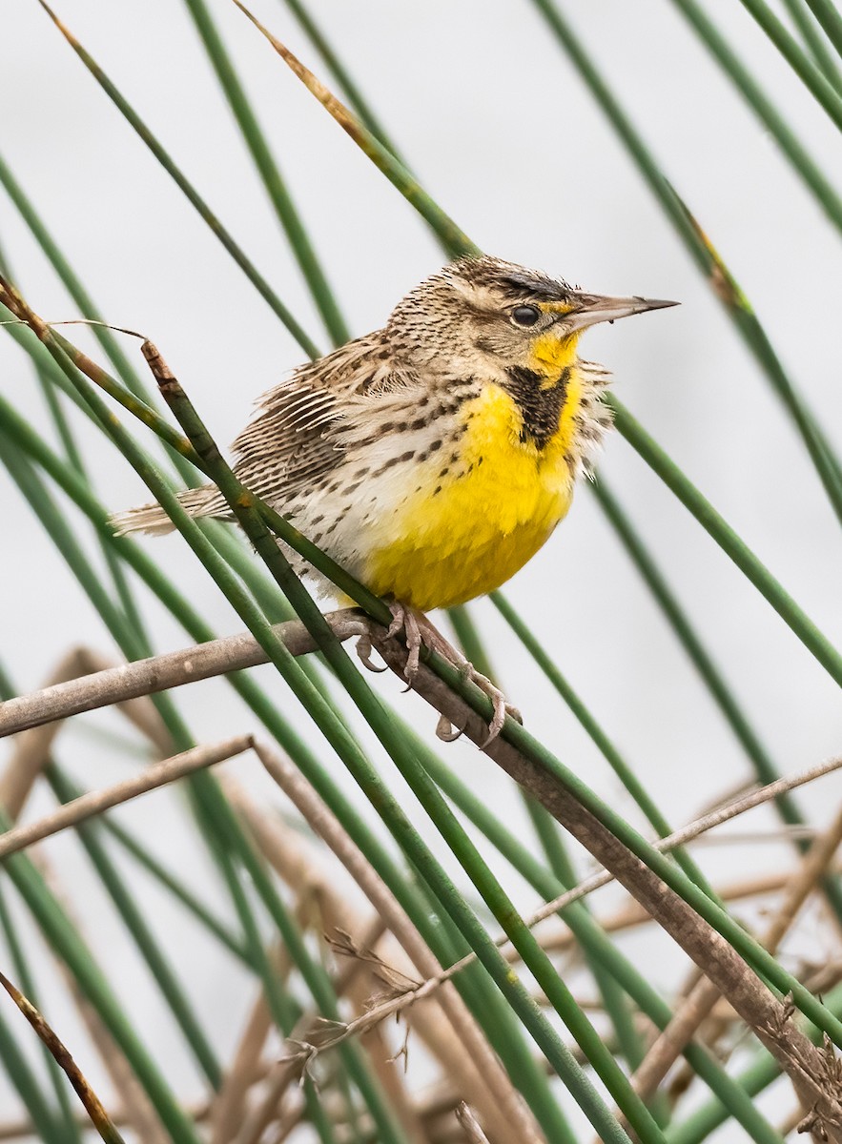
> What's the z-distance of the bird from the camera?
65.1 centimetres
